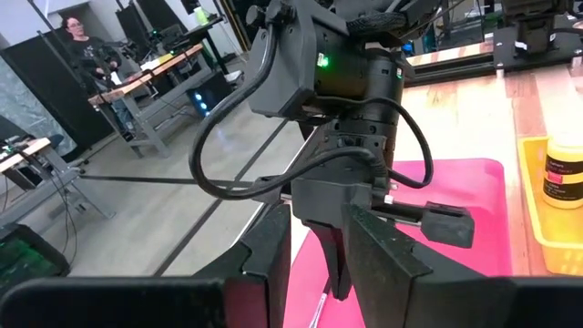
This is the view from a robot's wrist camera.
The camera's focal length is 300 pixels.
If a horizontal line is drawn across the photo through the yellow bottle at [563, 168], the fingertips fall below it.
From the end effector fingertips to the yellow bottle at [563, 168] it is 30.6 cm.
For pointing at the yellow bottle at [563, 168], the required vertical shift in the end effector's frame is down.
